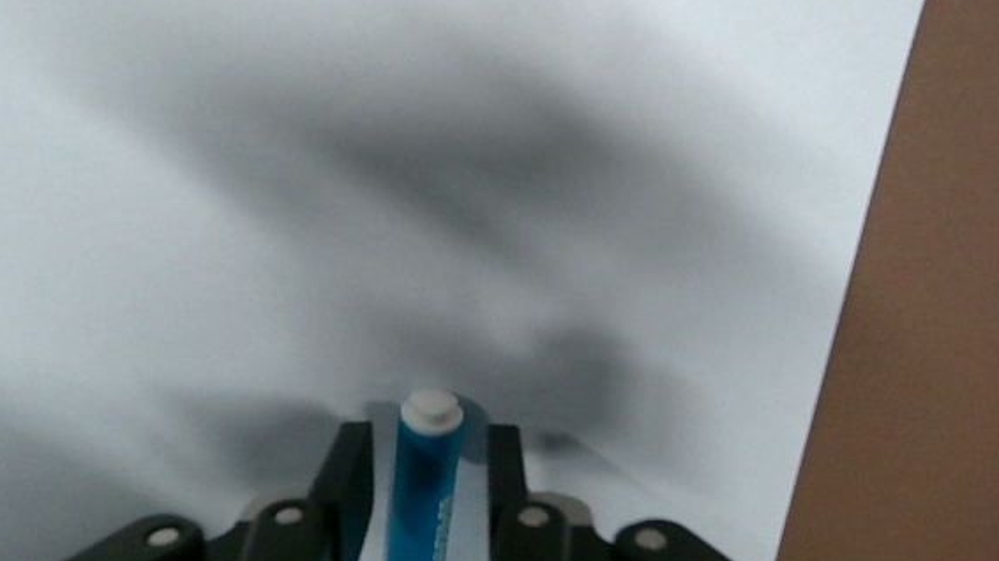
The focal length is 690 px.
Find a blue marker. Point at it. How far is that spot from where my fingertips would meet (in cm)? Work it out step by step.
Where the fingertips would meet: pixel (434, 468), depth ≈ 16.4 cm
Blue marker: pixel (415, 517), depth ≈ 16.5 cm
Forward = object depth - fingertip depth = 16.5 - 16.4 = 0.1 cm
Right of the fingertips ≈ -0.5 cm
Down from the fingertips ≈ 1.3 cm
Total distance = √(forward² + right² + down²) = √(0.1² + (-0.5)² + 1.3²) = 1.4 cm
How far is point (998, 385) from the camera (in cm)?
16.9
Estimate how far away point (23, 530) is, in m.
0.18
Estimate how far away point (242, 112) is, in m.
0.16
